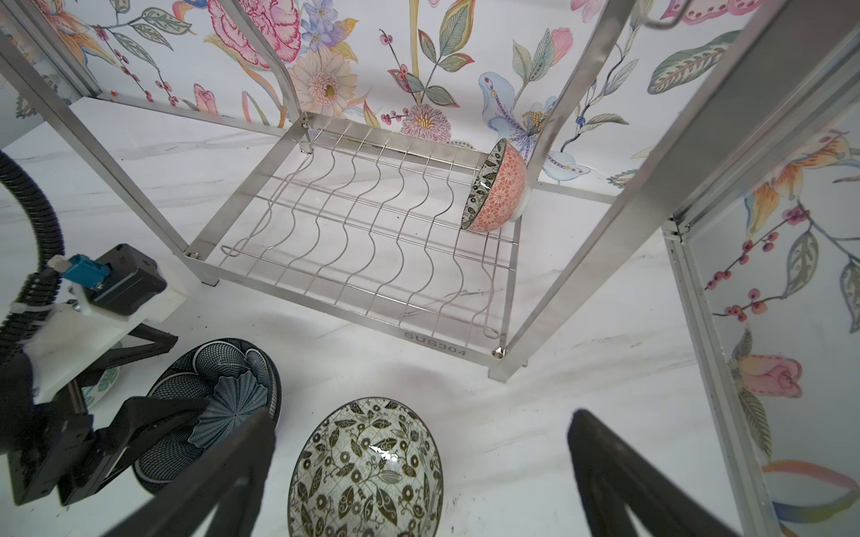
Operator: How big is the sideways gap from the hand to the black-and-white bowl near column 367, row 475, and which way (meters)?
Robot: left 0.043
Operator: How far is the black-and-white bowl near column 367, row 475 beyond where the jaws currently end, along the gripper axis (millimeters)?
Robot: 96
